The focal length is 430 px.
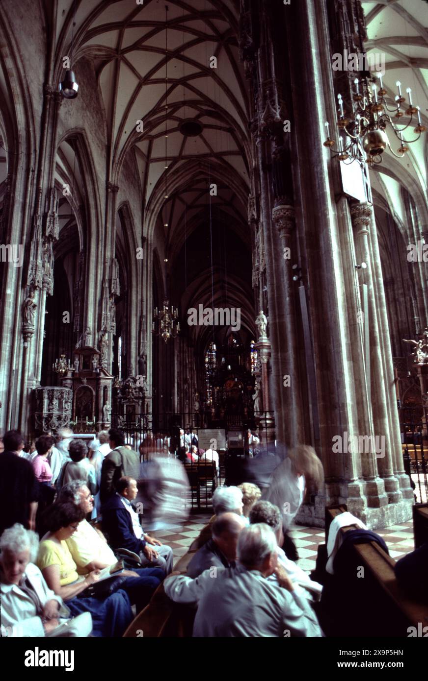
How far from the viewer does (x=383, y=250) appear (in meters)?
23.6

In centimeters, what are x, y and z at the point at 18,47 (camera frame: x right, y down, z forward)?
(-586, -879, 1281)

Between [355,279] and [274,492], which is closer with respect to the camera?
[274,492]

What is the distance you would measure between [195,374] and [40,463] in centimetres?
3747

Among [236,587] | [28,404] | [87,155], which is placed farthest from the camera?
[87,155]

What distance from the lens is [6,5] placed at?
12.4 m

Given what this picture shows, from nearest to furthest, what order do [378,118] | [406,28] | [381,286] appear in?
1. [378,118]
2. [381,286]
3. [406,28]

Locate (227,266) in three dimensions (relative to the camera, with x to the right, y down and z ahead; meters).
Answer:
(1.13, -6.20, 35.88)

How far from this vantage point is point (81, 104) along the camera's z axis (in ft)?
56.6

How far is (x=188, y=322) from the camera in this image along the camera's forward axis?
113ft

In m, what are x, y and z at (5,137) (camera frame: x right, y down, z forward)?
(-6.52, -6.34, 13.35)

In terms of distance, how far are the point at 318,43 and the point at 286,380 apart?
232 inches

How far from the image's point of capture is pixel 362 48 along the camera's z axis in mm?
7797

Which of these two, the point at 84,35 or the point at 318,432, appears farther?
the point at 84,35

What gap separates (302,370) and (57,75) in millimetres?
13951

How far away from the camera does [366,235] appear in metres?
7.07

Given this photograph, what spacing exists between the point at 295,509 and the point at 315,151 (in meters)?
5.76

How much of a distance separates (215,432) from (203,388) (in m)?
36.1

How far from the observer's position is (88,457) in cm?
745

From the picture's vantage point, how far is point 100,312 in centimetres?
1803

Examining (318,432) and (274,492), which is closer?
(274,492)

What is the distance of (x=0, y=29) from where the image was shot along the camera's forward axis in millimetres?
12422

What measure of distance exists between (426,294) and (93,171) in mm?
15968
